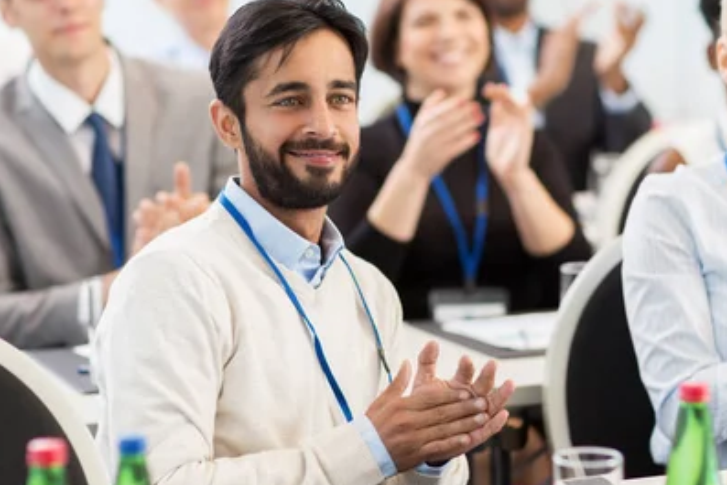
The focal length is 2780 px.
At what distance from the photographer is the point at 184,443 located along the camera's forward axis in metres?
3.36

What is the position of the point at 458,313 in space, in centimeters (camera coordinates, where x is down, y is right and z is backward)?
(15, 20, -582)

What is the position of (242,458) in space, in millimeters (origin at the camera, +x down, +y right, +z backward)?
(266, -149, -3425)

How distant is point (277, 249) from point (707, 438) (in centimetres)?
124

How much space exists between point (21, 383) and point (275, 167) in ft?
1.85

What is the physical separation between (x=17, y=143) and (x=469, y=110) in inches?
40.7

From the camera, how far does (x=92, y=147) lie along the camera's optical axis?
19.3 ft

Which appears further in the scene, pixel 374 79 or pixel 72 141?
pixel 374 79

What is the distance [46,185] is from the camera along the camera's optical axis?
5702 mm

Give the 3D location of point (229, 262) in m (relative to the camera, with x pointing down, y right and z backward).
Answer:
(0.03, -0.17, -3.62)

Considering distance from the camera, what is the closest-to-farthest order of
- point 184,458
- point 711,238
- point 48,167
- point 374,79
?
1. point 184,458
2. point 711,238
3. point 48,167
4. point 374,79

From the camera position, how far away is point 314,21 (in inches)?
146

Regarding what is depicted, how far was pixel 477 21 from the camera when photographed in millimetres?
6686

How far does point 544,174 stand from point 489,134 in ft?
0.64

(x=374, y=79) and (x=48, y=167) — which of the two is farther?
(x=374, y=79)

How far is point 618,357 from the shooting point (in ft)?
14.3

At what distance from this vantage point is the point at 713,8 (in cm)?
568

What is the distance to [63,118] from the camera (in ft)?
19.1

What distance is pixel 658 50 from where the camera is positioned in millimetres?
11663

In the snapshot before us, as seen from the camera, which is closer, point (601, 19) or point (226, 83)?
point (226, 83)

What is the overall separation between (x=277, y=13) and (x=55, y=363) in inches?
61.4

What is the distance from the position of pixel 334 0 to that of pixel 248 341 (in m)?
0.50

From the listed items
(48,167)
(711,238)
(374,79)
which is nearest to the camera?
(711,238)
